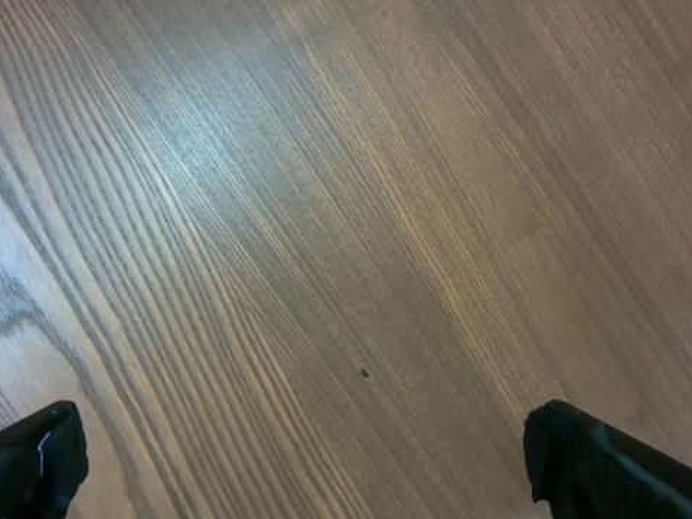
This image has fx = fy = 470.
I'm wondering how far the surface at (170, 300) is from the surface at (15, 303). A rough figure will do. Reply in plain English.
roughly 0.09 metres

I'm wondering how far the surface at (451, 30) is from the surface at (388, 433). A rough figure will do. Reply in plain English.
roughly 0.30 metres

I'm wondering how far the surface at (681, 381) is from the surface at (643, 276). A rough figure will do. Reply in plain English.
roughly 0.09 metres

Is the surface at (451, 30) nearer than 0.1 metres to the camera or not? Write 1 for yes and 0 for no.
0

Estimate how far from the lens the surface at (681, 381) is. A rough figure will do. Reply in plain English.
Somewhere near 0.38 metres.

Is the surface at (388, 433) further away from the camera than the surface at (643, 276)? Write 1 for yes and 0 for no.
0

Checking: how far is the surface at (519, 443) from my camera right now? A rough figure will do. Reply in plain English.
Maybe 0.35 metres.

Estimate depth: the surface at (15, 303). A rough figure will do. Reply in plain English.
Somewhere near 0.28 metres.

